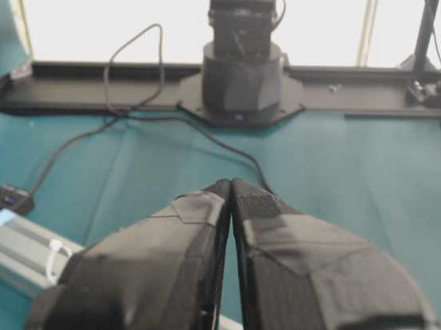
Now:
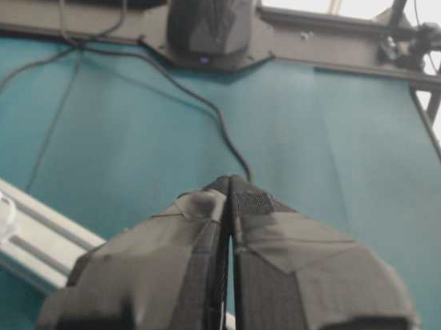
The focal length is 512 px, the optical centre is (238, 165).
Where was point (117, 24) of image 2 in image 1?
[156, 93]
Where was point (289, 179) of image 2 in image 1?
[329, 217]
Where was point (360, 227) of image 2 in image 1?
[404, 257]
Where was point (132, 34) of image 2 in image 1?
[171, 100]
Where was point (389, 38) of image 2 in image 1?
[415, 82]
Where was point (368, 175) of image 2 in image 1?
[408, 207]
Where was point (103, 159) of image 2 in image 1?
[151, 212]
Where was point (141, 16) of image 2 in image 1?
[178, 85]
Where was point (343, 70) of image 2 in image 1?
[373, 115]
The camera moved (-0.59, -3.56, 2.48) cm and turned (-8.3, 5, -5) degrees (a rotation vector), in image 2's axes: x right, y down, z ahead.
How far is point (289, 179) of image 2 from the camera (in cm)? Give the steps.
Same point in image 1: (329, 217)
Lens distortion: small
Without the rotation = (329, 217) rotated by (8.3, -5, 5) degrees = (282, 148)
Shift in y = 148 - 179 = -31 px
Pixels from centre = 148 - 165 = -17 px
Depth = (focal length * move down - pixels from centre * move ahead) / shift = (512 * (-3.56) - (-17) * 2.48) / (-31) = (-1822.72 - (-42.16)) / (-31) = -1780.56 / (-31) = 57.4 cm
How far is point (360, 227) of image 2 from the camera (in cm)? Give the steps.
Same point in image 1: (404, 257)
Lens distortion: small
Without the rotation = (404, 257) rotated by (8.3, -5, 5) degrees = (348, 192)
Shift in y = 192 - 227 = -35 px
Pixels from centre = 192 - 165 = 27 px
Depth = (focal length * move down - pixels from centre * move ahead) / shift = (512 * (-3.56) - 27 * 2.48) / (-35) = (-1822.72 - 66.96) / (-35) = -1889.68 / (-35) = 54.0 cm
